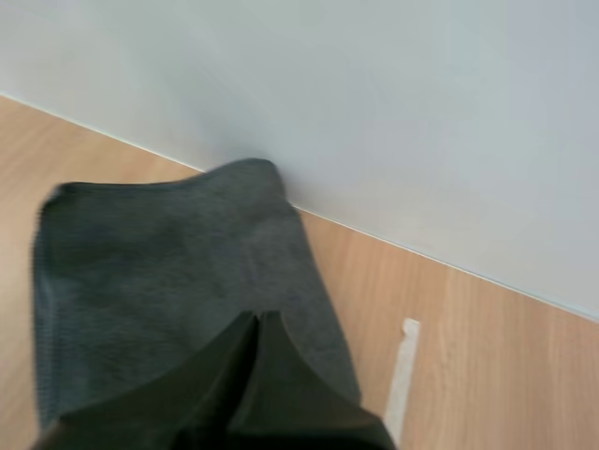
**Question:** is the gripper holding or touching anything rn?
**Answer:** It's over the dark grey cloth and may be touching it, but the view doesn't show clear contact or a grip.

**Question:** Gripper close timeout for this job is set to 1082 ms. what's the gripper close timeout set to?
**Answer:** 1082 ms

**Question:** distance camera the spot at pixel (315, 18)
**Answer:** Somewhere near 18.6 cm.

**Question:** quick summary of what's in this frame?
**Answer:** A dark grey cloth lies on a light wood-look surface next to a pale upright panel, with a thin white strip to the right and a dark gripper at the bottom edge.

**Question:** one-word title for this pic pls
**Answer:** Cloth

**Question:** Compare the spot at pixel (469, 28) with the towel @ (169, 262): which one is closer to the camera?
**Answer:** The spot at pixel (469, 28) sits closer.

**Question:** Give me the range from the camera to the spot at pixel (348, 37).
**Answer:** Somewhere near 18.7 cm.

